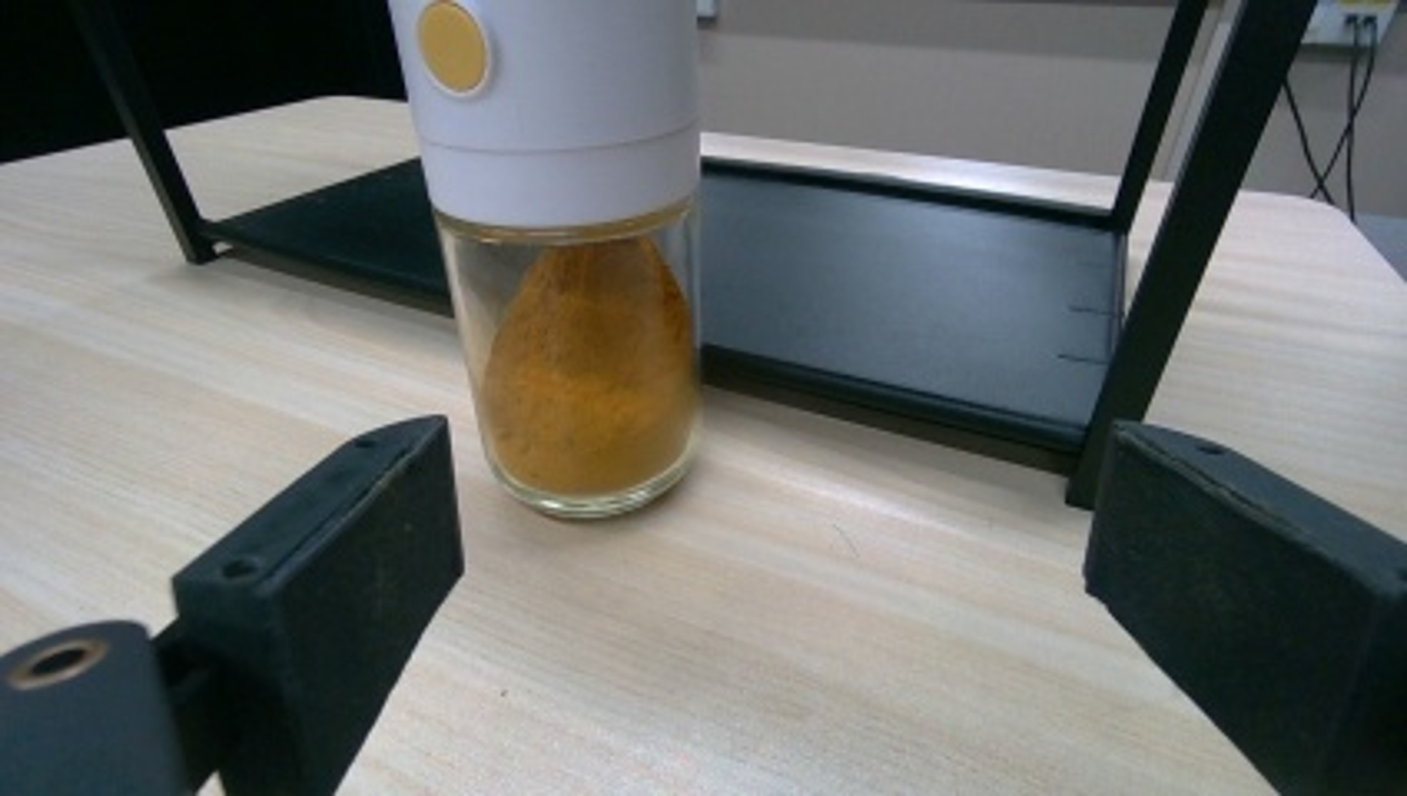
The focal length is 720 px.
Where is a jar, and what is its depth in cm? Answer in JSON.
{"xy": [549, 81], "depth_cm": 16.7}
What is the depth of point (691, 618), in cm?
20.9
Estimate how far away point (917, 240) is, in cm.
42.5
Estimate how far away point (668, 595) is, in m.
0.216
